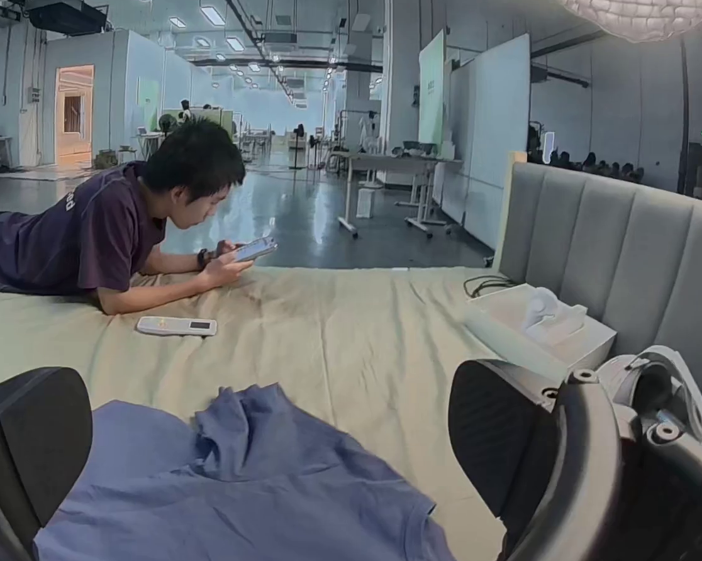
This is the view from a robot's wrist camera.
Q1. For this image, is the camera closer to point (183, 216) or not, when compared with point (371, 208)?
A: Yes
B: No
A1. A

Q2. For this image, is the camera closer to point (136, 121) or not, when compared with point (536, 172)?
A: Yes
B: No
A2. B

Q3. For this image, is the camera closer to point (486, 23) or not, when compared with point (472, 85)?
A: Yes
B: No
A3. B

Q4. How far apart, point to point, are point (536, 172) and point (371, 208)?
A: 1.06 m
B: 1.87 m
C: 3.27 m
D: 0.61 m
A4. C

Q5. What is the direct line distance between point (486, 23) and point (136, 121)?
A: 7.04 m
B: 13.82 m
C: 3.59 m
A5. A

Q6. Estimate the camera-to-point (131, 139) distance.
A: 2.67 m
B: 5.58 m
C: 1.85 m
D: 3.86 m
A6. B

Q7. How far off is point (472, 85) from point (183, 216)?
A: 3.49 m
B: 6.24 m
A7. A

